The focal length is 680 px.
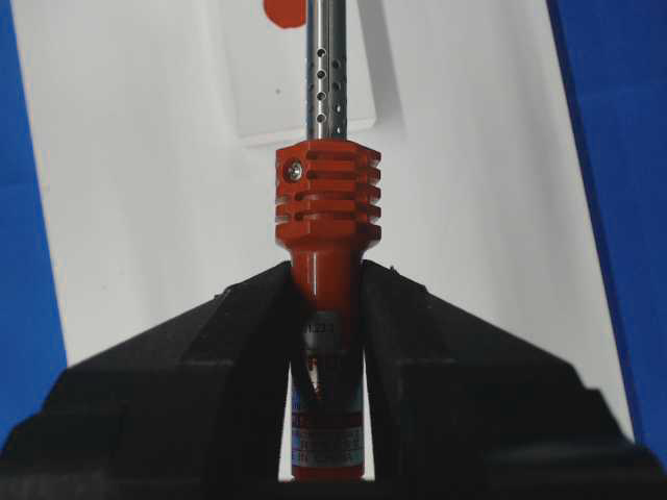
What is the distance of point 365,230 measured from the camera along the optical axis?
0.147m

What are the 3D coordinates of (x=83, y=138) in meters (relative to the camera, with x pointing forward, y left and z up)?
(0.274, 0.099, 0.049)

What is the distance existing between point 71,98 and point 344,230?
180mm

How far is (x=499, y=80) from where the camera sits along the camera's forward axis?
28.6 centimetres

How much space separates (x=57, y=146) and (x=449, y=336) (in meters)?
0.227

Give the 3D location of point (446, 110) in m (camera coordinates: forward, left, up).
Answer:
(0.283, -0.049, 0.062)

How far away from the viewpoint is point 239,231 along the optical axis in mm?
273

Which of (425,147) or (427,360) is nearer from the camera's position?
(427,360)

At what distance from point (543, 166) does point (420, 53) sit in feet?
0.230

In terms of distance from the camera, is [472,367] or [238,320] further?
[238,320]

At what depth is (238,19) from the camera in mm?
271

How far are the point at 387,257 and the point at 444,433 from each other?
20.5 cm

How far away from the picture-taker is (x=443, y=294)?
27.6cm

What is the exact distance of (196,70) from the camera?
0.279 meters

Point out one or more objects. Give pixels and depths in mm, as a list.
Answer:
- soldering iron [325, 208]: 145 mm

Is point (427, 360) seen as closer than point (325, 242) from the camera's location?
Yes

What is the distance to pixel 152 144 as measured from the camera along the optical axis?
10.83 inches

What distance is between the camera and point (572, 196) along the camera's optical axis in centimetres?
28.4
